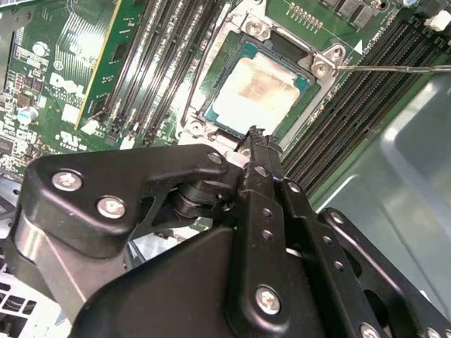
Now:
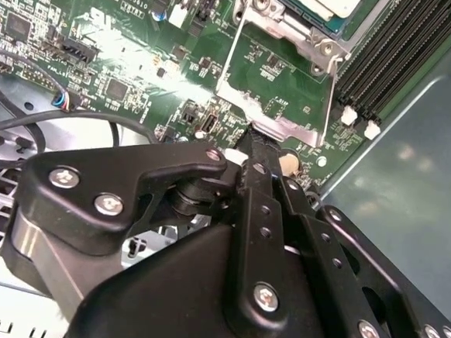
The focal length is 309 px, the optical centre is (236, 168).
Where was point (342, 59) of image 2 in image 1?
hidden
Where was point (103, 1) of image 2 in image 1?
[69, 127]
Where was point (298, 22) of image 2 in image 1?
[229, 140]
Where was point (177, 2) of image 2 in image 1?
[126, 134]
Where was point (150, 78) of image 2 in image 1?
hidden
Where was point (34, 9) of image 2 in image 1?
[15, 133]
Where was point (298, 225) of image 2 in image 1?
on the gripper
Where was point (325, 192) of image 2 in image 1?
hidden
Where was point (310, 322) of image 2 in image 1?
on the gripper
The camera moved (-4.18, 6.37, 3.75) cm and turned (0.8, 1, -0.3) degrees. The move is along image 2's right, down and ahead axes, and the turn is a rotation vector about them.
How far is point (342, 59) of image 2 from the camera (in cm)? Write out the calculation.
Match in image 1: hidden, so can't triangulate
Depth by eye ~ 18.1 cm
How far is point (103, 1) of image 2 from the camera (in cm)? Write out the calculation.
Match in image 1: (69, 127)
Lens distortion: small
Corrected for the turn = (69, 127) rotated by (-0.8, -1, 0.3) degrees = (62, 130)
Disparity in y = 130 - 1 = 129 px
Pixels from centre = 130 - 168 = -38 px
Depth = (focal length * move down - pixels from centre * move ahead) / disparity = (309 * 6.37 - (-38) * 3.75) / 129 = (1968.33 - (-142.5)) / 129 = 2110.83 / 129 = 16.4 cm
